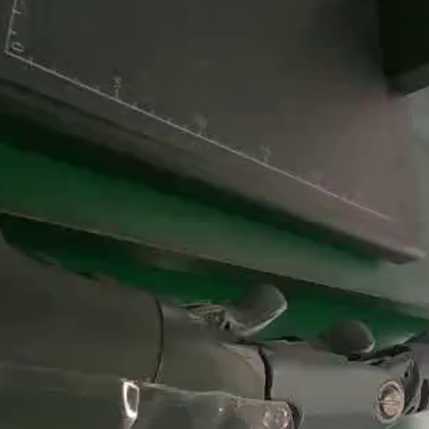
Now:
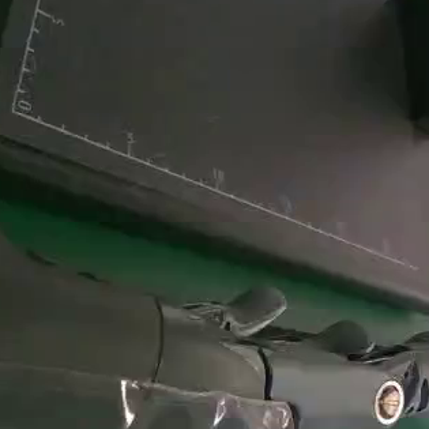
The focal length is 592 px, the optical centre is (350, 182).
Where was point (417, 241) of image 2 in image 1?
[388, 193]
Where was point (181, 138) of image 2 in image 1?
[165, 84]
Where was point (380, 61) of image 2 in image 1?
[355, 18]
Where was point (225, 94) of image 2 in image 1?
[206, 44]
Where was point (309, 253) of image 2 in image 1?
[286, 200]
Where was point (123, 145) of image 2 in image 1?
[111, 88]
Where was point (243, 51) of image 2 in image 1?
[223, 1]
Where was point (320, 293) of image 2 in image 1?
[295, 239]
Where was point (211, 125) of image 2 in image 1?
[194, 74]
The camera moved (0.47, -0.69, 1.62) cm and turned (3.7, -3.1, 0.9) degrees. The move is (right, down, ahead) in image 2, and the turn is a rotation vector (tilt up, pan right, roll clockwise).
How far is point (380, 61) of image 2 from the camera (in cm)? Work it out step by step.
Same point in image 1: (355, 18)
Lens distortion: small
With the camera's turn undone = (355, 18) rotated by (-3.7, 3.1, -0.9) degrees = (385, 58)
Shift in x = 385 - 380 = 5 px, too small to triangulate
Estimated depth ≈ 50.0 cm
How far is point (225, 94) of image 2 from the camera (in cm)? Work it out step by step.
Same point in image 1: (206, 44)
Lens distortion: small
With the camera's turn undone = (206, 44) rotated by (-3.7, 3.1, -0.9) degrees = (239, 87)
Shift in x = 239 - 225 = 14 px
Pixels from centre = 239 - 350 = -111 px
Depth = (focal length × move right - pixels from centre × move ahead) / shift = (592 × 0.47 - (-111) × 1.62) / 14 = (278.24 - (-179.82)) / 14 = 458.06 / 14 = 32.7 cm
